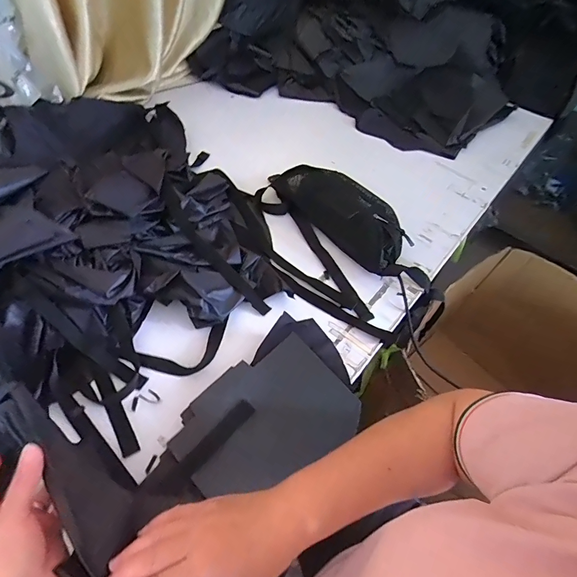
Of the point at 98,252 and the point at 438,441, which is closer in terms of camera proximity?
the point at 438,441

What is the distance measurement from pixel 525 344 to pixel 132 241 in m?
1.344

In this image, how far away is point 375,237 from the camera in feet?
2.170

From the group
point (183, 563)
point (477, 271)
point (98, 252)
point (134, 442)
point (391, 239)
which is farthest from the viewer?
point (477, 271)

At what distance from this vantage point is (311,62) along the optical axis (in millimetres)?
1022

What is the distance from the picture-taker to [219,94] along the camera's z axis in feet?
3.313

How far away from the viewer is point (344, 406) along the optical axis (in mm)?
490

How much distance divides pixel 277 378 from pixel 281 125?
0.767m

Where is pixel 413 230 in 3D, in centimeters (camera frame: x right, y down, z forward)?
(24.7, -11.3, 73.4)

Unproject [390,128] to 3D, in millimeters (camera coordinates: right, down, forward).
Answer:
(258, -407, 947)

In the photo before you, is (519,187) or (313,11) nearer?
(313,11)

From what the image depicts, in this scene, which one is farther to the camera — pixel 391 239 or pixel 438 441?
pixel 391 239

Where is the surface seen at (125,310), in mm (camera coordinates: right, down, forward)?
(-239, 32, 546)

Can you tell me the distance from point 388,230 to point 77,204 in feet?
1.618

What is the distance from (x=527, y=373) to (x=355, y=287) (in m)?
1.116

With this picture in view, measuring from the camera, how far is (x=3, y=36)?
2.153 ft

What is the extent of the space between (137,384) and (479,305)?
1168 mm

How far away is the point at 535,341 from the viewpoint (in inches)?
51.35

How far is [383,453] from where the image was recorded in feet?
1.156

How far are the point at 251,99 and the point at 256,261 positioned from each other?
22.83 inches

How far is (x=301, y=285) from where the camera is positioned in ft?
2.092

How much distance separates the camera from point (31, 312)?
49.9cm

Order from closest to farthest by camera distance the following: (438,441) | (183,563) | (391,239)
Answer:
(183,563)
(438,441)
(391,239)
